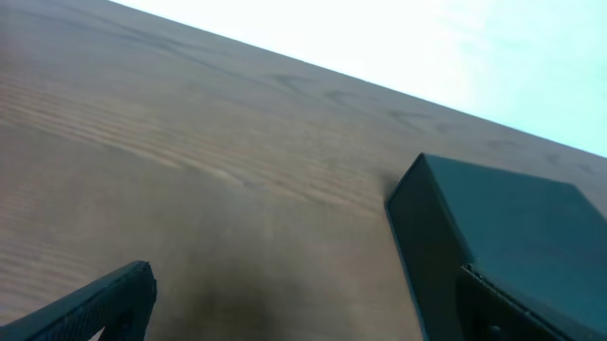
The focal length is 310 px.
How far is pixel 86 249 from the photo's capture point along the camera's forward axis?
0.23m

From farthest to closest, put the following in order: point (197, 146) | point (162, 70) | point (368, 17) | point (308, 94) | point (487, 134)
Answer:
point (487, 134)
point (368, 17)
point (308, 94)
point (162, 70)
point (197, 146)

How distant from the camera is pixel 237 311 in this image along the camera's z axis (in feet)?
0.74

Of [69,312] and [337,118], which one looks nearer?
[69,312]

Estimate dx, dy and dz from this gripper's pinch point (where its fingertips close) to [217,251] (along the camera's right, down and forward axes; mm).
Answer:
(-73, 33, 159)

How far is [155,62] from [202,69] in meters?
0.06

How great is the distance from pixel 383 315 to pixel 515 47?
550 millimetres

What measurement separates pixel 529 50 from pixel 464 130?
183mm

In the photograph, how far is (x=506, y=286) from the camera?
0.08 meters

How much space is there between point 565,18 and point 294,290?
632 millimetres

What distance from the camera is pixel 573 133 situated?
650mm

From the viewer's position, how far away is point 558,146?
0.65 meters

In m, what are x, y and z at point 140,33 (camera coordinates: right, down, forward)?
(-0.258, -0.215, 0.476)

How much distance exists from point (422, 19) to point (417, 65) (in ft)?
0.27

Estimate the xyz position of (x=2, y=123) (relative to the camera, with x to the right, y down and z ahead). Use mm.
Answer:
(-282, -44, 283)

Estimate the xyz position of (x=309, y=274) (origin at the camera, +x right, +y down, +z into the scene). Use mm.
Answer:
(3, 88, 264)

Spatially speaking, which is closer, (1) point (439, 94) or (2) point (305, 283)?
(2) point (305, 283)

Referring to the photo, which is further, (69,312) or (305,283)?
(305,283)

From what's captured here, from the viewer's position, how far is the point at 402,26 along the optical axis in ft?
1.76

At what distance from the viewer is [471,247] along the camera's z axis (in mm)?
226

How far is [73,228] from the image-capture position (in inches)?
9.19

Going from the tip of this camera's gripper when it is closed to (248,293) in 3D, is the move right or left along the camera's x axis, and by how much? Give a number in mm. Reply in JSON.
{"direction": "left", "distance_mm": 43}

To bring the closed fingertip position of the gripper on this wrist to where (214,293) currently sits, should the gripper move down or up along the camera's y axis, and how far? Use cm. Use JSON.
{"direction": "down", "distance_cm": 5.8}

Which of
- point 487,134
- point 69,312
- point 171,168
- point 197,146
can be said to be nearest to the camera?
point 69,312

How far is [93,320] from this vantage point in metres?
0.07

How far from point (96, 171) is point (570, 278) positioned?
0.40m

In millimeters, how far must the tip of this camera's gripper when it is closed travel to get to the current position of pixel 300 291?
168
